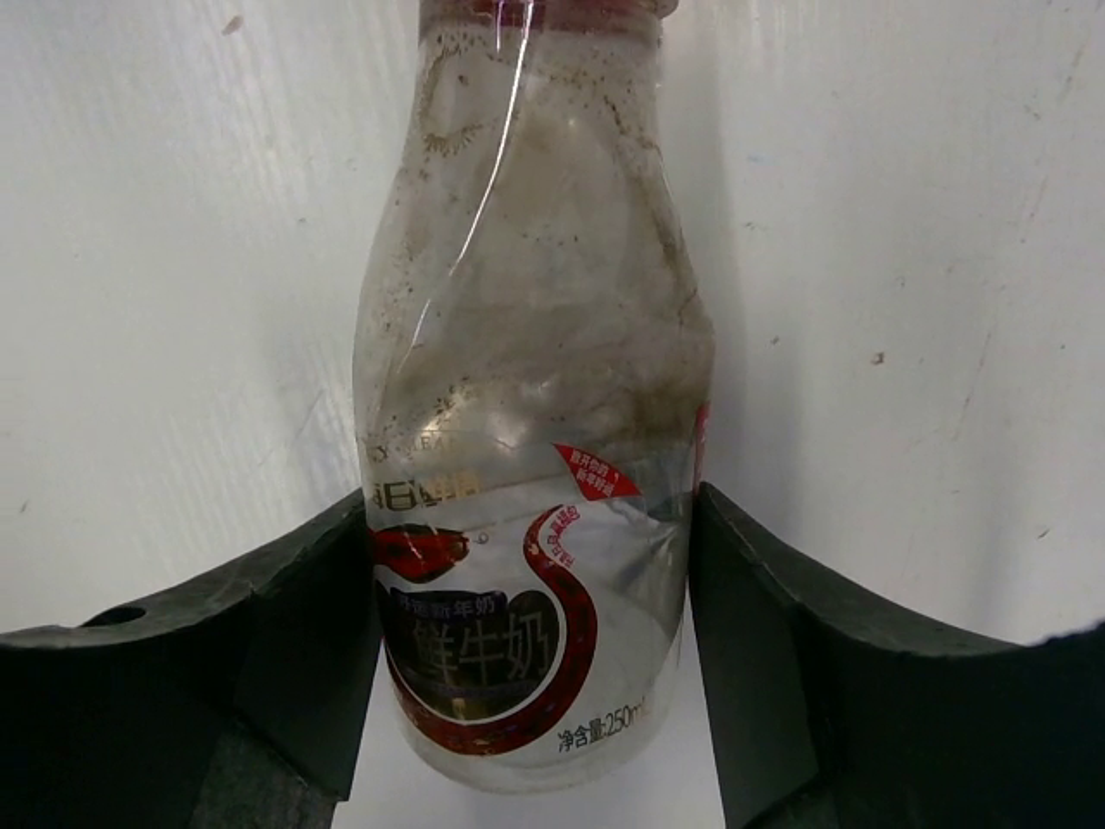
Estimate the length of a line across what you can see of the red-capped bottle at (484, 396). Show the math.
Actual size ≈ 6.3 cm
Edge pixels: (354, 396), (710, 396)
Size in the image = 710 - 354 = 356 px
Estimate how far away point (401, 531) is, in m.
0.106
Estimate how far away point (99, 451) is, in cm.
15.6
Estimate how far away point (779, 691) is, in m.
0.080
